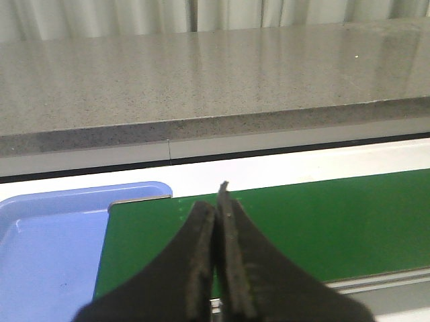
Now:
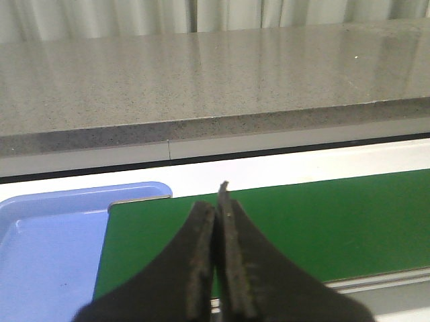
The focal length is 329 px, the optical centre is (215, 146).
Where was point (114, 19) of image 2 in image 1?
[114, 19]
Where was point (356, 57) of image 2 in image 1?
[356, 56]
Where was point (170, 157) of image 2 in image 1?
[170, 157]
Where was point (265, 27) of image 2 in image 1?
[265, 26]
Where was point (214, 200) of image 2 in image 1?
[214, 201]
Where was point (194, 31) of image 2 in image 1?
[194, 30]
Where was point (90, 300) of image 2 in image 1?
[90, 300]
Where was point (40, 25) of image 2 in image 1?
[40, 24]
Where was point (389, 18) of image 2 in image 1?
[389, 17]
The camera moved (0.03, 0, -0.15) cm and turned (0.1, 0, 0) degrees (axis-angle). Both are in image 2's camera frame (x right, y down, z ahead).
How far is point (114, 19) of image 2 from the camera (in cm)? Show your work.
Same point in image 1: (114, 19)
Lens distortion: small
Corrected for the turn = (114, 19) rotated by (-0.1, 0, 0) degrees = (114, 20)
Parallax in y = 20 − 19 = 1 px, too small to triangulate
Depth ≈ 109.0 cm
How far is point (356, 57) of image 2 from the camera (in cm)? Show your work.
Same point in image 1: (356, 56)
Lens distortion: small
Corrected for the turn = (356, 56) rotated by (-0.1, 0, 0) degrees = (356, 57)
Parallax in x = 356 − 356 = 0 px, too small to triangulate
Depth ≈ 80.0 cm
